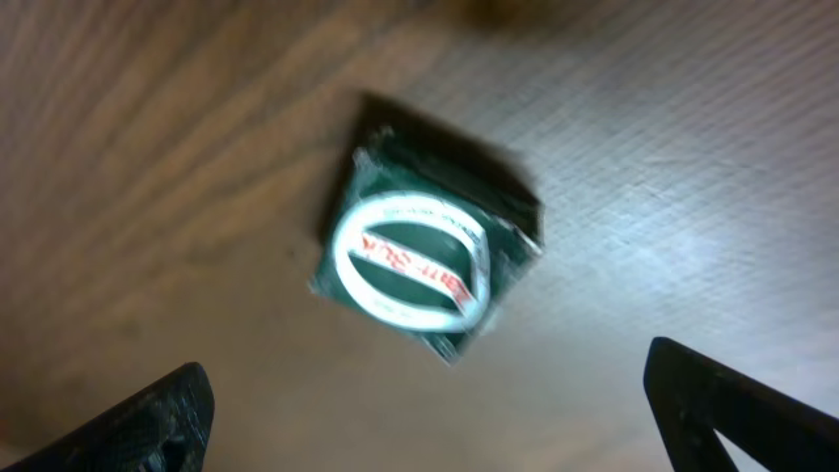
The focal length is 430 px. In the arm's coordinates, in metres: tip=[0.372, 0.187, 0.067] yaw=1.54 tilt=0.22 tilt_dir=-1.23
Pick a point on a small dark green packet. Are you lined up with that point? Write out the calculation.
Small dark green packet: at (435, 241)
Spot straight below the gripper: (446, 270)
Offset right in the image ≈ -0.003 m
Offset up in the image ≈ 0.010 m
Image right, in the arm's axes = (cos(yaw), sin(yaw)) = (cos(1.54), sin(1.54)) = (0.031, 1.000)
Image up, in the arm's axes = (-sin(yaw), cos(yaw)) = (-1.000, 0.031)
Move = offset right × image right + offset up × image up = -0.003 × (0.031, 1.000) + 0.010 × (-1.000, 0.031) = (-0.010, -0.003) m
Goal = tip + move = (0.372, 0.187) + (-0.010, -0.003) = (0.362, 0.184) m
Distance to move = √((-0.010)² + (-0.003)²) = 0.010 m
Lined up (within 0.02 m)? 0.010 < 0.02, so yes
